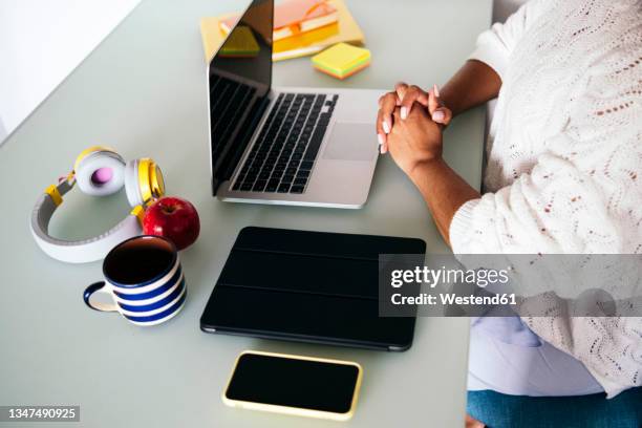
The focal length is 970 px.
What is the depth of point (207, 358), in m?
1.156
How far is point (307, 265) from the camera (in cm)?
123.2
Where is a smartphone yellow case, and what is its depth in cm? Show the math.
Location: (295, 409)
Endpoints: (225, 389), (358, 393)
Apparent size = sqrt((358 - 225)^2 + (393 - 389)^2) = 133 px
Actual size ≈ 14.8 cm
Depth = focal length * actual size / apparent size = 970 * 14.8 / 133 = 107.9 cm
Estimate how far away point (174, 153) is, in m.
1.484
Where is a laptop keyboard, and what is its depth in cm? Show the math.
Location: (287, 145)
Endpoints: (256, 191), (320, 94)
Apparent size = sqrt((320 - 256)^2 + (191 - 94)^2) = 116 px
Actual size ≈ 17.2 cm
Depth = focal length * actual size / apparent size = 970 * 17.2 / 116 = 143.8 cm
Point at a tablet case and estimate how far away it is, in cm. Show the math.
Location: (307, 290)
Endpoints: (215, 285), (414, 317)
Apparent size = sqrt((414 - 215)^2 + (317 - 285)^2) = 202 px
Actual size ≈ 24.8 cm
Depth = focal length * actual size / apparent size = 970 * 24.8 / 202 = 119.1 cm
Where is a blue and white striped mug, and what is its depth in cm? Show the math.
Location: (141, 281)
Endpoints: (85, 302), (179, 265)
Apparent size = sqrt((179 - 85)^2 + (302 - 265)^2) = 101 px
Actual size ≈ 12.2 cm
Depth = focal length * actual size / apparent size = 970 * 12.2 / 101 = 117.2 cm
